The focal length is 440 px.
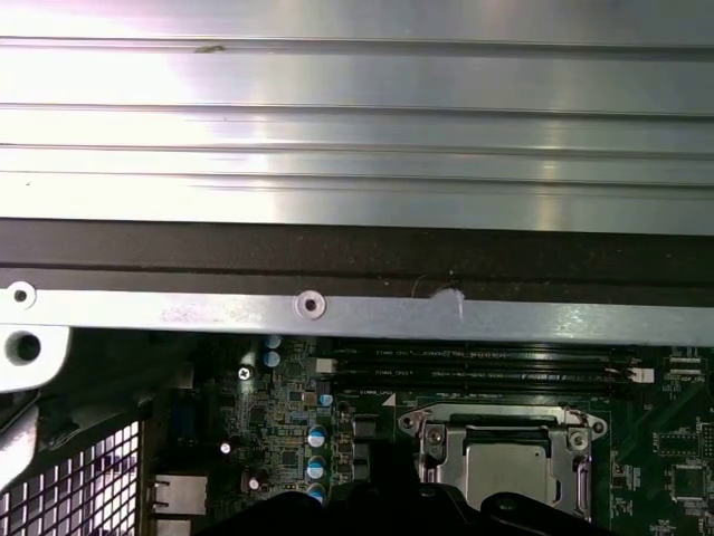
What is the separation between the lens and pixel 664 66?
0.815ft

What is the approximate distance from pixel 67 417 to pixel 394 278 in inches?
3.60

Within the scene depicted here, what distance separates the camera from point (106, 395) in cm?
12.5

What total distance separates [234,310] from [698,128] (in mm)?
286

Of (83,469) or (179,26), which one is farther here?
(179,26)

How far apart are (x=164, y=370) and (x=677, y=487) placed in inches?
9.67

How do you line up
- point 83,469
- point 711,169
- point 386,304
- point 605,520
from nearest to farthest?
1. point 386,304
2. point 83,469
3. point 605,520
4. point 711,169

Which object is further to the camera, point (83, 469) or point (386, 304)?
point (83, 469)

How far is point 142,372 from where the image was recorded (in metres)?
0.140

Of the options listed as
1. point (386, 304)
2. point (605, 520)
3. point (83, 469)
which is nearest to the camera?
point (386, 304)

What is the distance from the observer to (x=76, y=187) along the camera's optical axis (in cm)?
25.6

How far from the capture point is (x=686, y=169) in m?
0.247

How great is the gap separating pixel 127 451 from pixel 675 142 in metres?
0.316

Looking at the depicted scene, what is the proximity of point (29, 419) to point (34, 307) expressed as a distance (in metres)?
0.030

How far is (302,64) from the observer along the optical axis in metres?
0.257

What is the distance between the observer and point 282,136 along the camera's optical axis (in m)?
0.259

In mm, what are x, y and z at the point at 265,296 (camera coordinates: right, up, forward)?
(-15, -5, 75)

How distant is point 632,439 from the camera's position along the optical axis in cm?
21.6

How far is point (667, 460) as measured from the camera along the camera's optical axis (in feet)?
0.707

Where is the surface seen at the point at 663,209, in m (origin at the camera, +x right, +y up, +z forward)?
(0.170, 0.033, 0.245)

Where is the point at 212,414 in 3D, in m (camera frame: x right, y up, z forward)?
(-0.072, -0.073, 0.219)

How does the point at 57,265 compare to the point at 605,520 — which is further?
the point at 605,520
